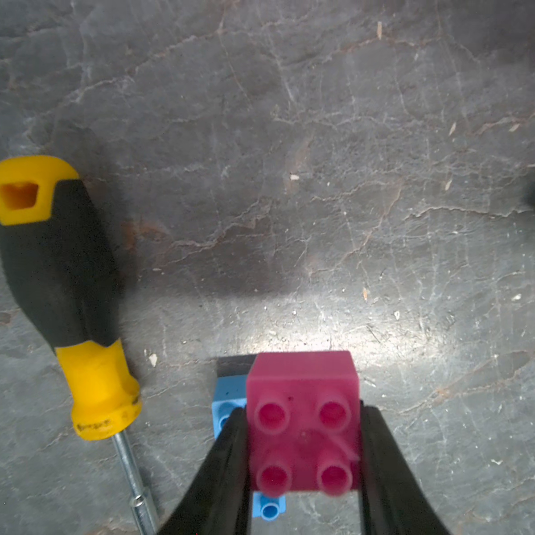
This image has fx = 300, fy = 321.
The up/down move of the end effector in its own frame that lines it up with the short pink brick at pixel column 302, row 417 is 1.5 cm up.
